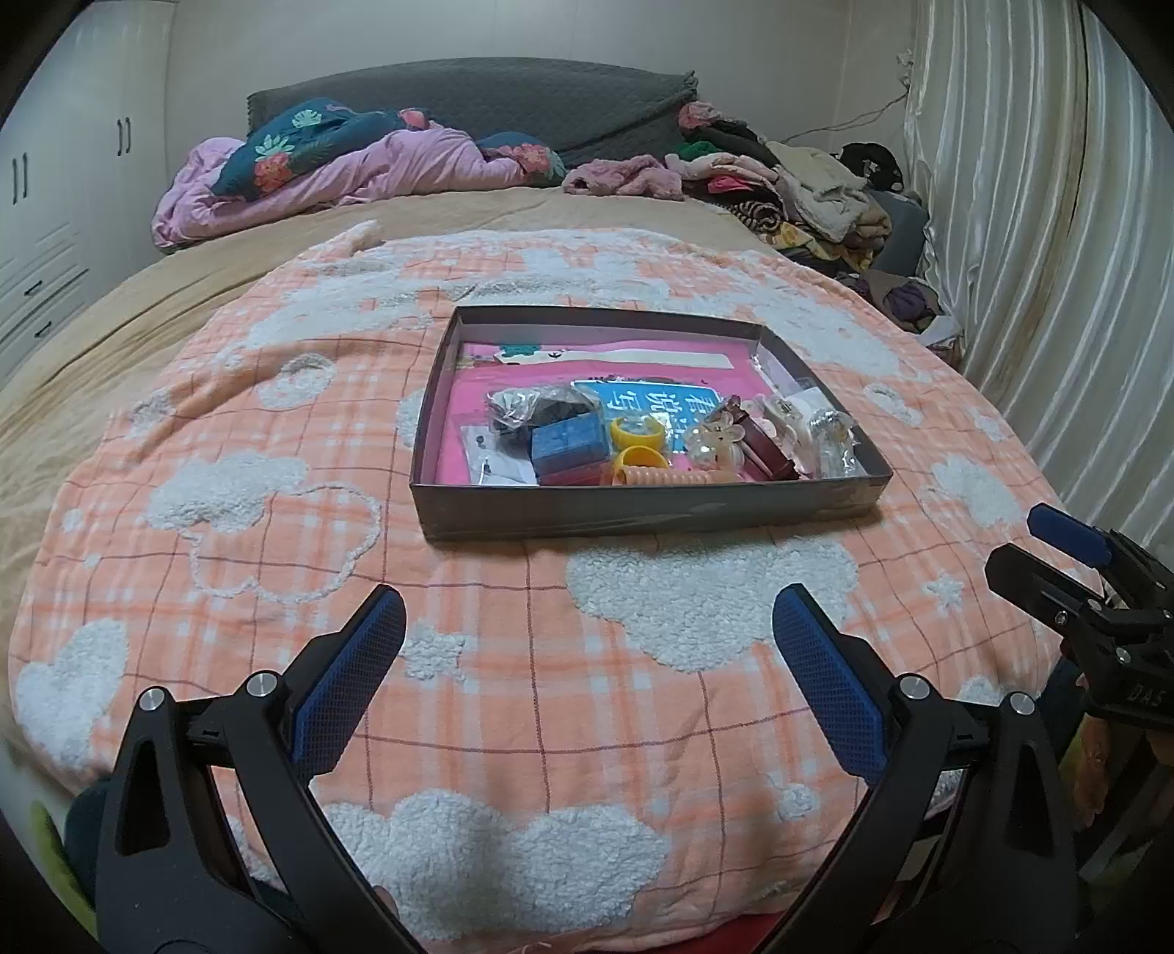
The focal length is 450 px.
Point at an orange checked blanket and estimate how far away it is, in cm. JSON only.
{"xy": [514, 697], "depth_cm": 17.8}
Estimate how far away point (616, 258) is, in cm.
67.8
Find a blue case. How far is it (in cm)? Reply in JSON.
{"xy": [568, 440], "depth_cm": 25.5}
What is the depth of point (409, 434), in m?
0.295
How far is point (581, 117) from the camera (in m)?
1.583
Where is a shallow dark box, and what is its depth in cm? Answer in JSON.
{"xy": [646, 508], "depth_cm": 23.4}
